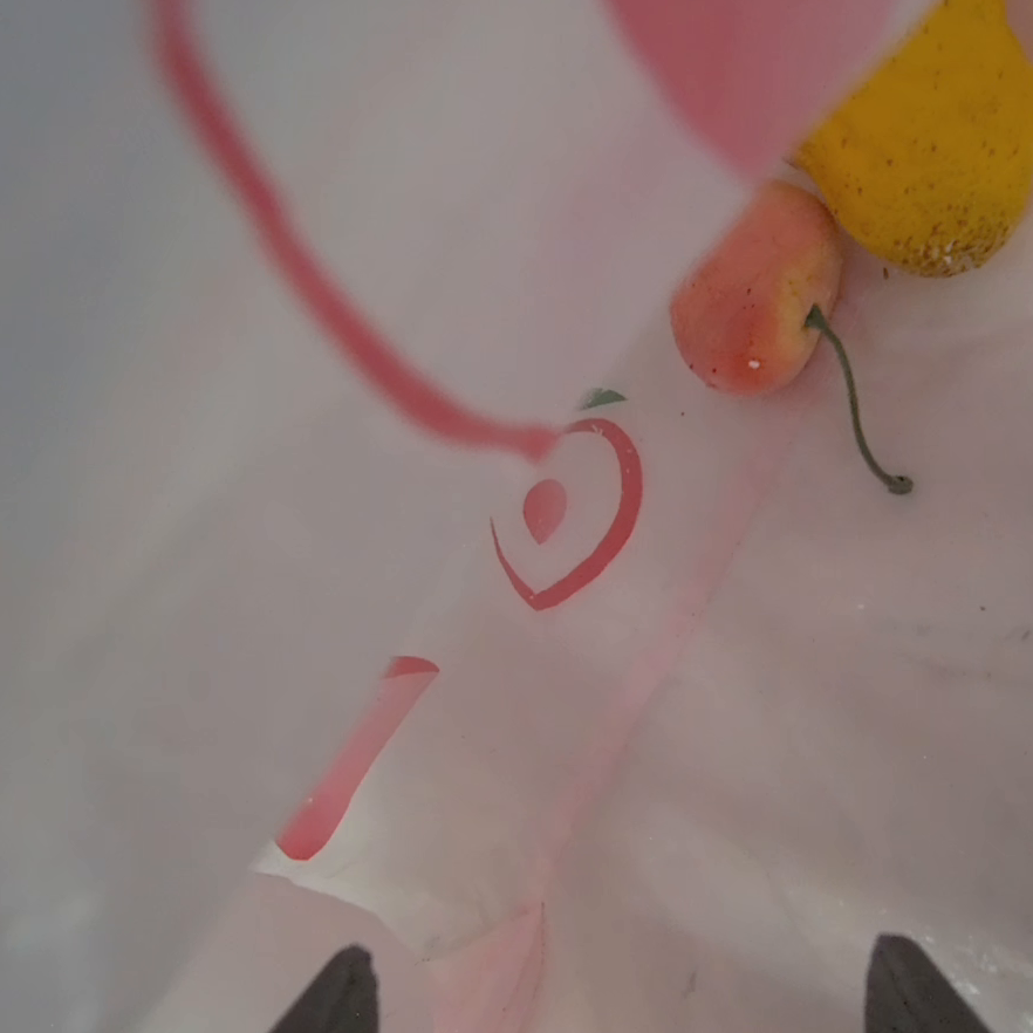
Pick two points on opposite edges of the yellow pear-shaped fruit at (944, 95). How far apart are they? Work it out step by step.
Actual size ≈ 3.2 cm
Edges: (896, 49), (1031, 177)
Size in pixels = √((1031 − 896)² + (177 − 49)²) = 186 px
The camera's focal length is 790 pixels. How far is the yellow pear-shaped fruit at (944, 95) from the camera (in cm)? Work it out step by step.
Depth = focal length × actual size ÷ size in pixels = 790 × 3.2 ÷ 186 = 13.6 cm
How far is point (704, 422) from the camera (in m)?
0.182
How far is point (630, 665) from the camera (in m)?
0.180
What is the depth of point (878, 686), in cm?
14.5
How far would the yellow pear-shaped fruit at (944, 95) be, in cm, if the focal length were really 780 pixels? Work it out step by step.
Depth = focal length × actual size ÷ size in pixels = 780 × 3.2 ÷ 186 = 13.4 cm
